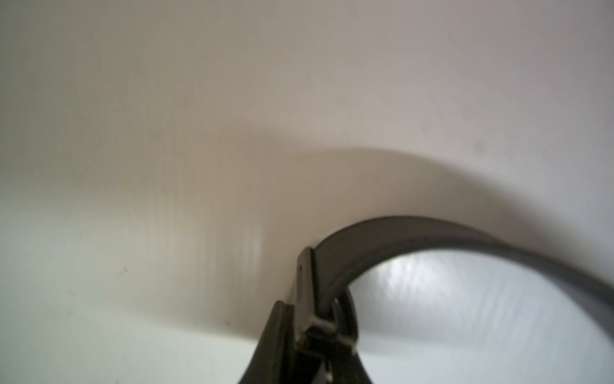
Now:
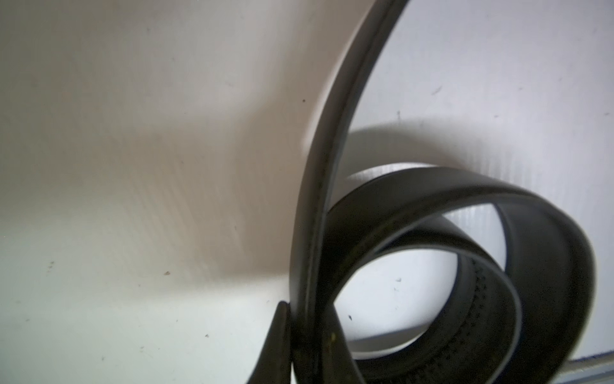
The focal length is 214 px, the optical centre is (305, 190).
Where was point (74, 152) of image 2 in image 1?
[206, 186]
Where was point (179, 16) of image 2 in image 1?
[360, 114]
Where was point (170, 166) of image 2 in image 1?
[286, 230]
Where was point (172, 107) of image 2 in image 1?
[315, 182]
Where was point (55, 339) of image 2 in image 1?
[85, 344]
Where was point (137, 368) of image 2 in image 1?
out of view
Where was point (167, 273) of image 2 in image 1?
[229, 324]
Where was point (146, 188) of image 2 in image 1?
[254, 240]
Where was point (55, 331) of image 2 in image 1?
[91, 336]
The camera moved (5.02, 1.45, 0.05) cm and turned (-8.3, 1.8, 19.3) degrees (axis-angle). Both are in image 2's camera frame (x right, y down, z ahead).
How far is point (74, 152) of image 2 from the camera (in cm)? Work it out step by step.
In image 1: (206, 186)
Lens distortion: small
Without the rotation = (206, 186) rotated by (8.3, -1.8, -19.3) degrees = (197, 190)
Disparity in x = 197 - 74 = 123 px
Pixels from centre = 197 - 305 = -108 px
Depth = (focal length · move right - pixels from centre · move ahead) / disparity = (214 · 5.02 - (-108) · 0.05) / 123 = (1074.28 - (-5.4)) / 123 = 1079.68 / 123 = 8.8 cm
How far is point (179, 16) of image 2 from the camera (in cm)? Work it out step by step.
In image 1: (360, 114)
Lens distortion: small, but non-square pixels can throw off triangulation
Estimated depth ≈ 7.5 cm
